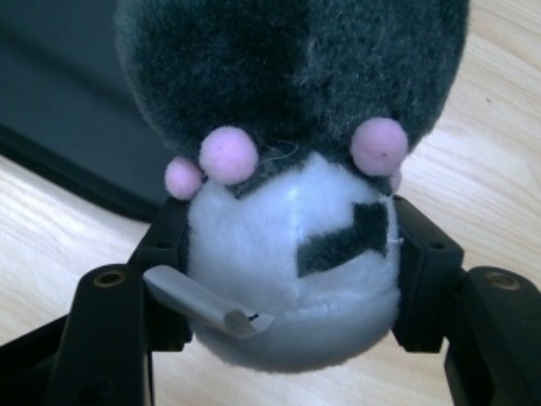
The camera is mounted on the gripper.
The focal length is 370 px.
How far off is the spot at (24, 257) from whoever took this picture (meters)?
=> 0.208
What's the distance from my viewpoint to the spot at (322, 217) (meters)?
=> 0.073
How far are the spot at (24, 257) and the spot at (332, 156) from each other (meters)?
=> 0.211
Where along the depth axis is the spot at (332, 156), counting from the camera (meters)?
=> 0.074
